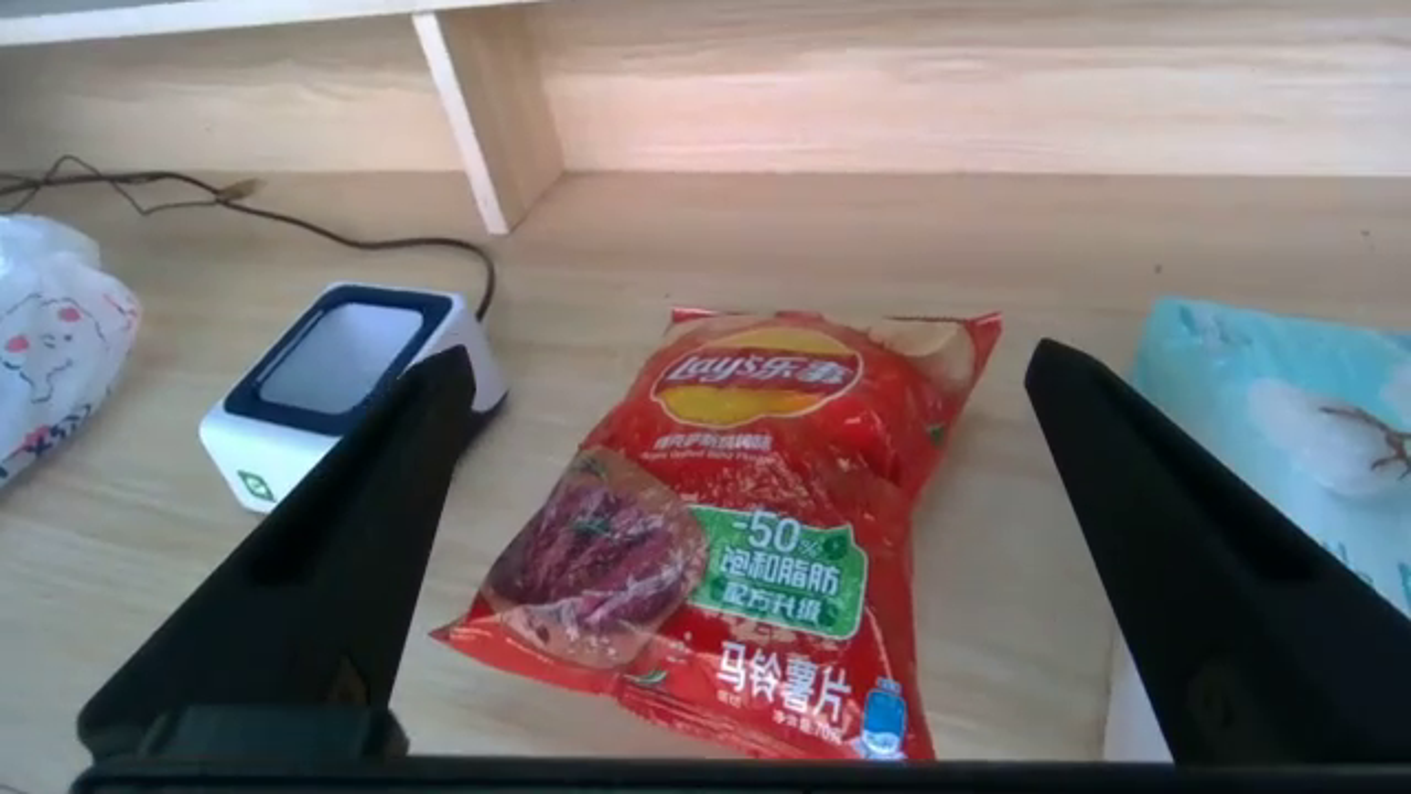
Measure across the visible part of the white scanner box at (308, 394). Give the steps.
Actual span ≈ 13.1 cm
Edges: (201, 440), (477, 323)
Apparent span = √((477 - 201)² + (440 - 323)²) = 300 px
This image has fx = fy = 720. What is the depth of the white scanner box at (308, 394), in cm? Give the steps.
Distance from the camera = focal length · actual span / apparent span = 720 · 13.1 / 300 = 31.4 cm
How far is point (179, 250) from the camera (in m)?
0.580
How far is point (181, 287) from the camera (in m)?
0.530
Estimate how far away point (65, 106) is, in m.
0.700
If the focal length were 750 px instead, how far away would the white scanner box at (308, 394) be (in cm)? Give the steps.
Distance from the camera = focal length · actual span / apparent span = 750 · 13.1 / 300 = 32.8 cm
